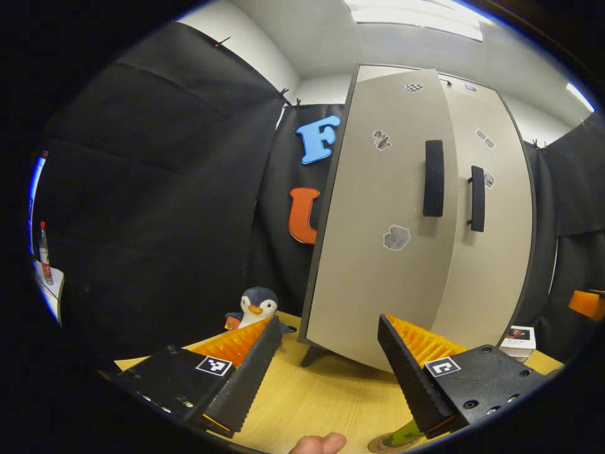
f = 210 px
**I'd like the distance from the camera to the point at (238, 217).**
98.3 centimetres

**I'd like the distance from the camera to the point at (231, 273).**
95.5 centimetres

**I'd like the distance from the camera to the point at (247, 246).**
105.4 centimetres

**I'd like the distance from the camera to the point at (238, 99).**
81.2 centimetres

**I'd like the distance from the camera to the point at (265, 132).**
107.5 centimetres

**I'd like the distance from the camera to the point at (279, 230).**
106.2 centimetres

